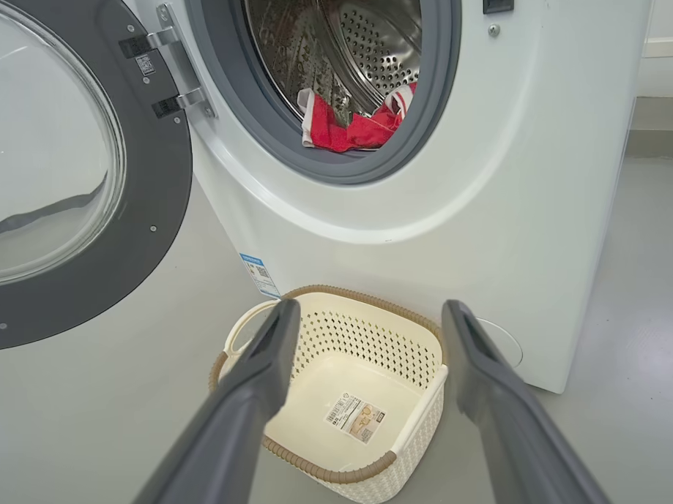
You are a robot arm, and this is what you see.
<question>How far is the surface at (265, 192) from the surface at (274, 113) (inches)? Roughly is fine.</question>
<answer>5 in.</answer>
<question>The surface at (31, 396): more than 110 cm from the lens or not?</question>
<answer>No.</answer>
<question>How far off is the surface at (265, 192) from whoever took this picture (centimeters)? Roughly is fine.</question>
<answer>58 cm.</answer>
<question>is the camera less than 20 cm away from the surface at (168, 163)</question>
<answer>No.</answer>
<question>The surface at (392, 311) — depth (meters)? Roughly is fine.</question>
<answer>0.50 m.</answer>
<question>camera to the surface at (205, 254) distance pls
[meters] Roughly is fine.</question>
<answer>1.08 m.</answer>
